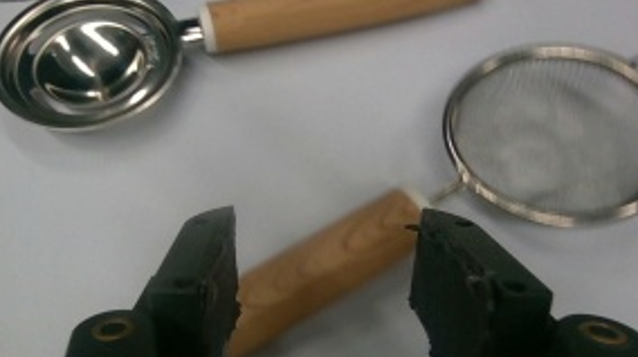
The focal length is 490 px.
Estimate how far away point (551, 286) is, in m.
0.165
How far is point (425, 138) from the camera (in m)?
0.187
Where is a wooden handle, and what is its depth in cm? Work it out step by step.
Position in the image: (333, 263)
Endpoints: (299, 242), (335, 299)
Apparent span = sqrt((335 - 299)^2 + (299 - 242)^2) = 67 px
Physical span: about 2.0 cm
Depth = focal length * physical span / apparent span = 490 * 2.0 / 67 = 14.6 cm
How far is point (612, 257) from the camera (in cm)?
16.9
